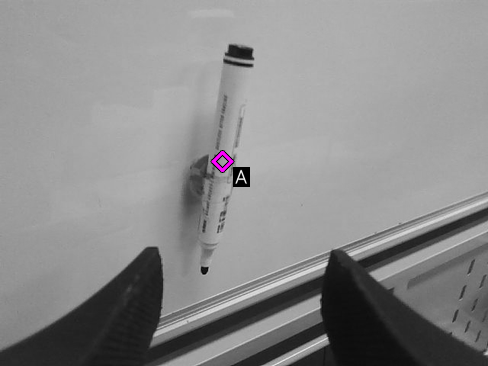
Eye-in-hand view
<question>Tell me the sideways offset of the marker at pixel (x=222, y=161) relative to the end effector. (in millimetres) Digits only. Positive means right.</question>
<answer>-10</answer>
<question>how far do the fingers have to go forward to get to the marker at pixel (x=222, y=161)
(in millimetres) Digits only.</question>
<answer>92</answer>
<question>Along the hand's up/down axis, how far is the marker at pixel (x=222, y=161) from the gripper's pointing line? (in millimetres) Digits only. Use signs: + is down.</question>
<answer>-4</answer>
